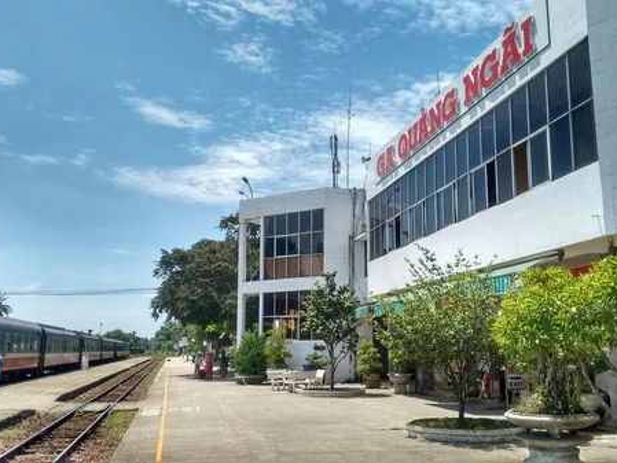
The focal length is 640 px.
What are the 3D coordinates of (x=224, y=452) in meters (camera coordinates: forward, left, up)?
(10.81, 1.42, -3.75)

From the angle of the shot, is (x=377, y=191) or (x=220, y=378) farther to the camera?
(x=220, y=378)

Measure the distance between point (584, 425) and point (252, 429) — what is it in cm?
684

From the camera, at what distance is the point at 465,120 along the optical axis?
18.6m

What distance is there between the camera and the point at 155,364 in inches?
2884

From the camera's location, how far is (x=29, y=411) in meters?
18.9

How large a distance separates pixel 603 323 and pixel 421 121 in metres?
16.2

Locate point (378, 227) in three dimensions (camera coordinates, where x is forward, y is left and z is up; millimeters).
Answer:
(26928, -2960, 174)

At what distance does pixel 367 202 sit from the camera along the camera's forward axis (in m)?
28.2

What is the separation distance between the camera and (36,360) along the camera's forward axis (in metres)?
36.3

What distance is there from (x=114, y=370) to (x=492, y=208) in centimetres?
4152

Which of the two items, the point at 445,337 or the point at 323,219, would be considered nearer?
the point at 445,337

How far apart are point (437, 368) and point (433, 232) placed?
30.2 ft

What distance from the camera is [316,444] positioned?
37.9 feet

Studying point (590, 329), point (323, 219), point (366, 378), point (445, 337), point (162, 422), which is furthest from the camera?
point (323, 219)

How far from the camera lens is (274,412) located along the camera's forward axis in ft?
55.6

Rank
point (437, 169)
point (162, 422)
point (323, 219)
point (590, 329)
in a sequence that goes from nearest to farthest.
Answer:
point (590, 329)
point (162, 422)
point (437, 169)
point (323, 219)

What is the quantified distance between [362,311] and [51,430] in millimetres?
12990

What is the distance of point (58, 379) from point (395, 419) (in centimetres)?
2567

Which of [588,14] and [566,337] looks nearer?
[566,337]

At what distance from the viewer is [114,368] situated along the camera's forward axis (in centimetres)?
5471

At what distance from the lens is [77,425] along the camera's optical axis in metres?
16.9

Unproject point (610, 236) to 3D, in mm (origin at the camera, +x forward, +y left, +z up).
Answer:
(12278, -5826, -106)
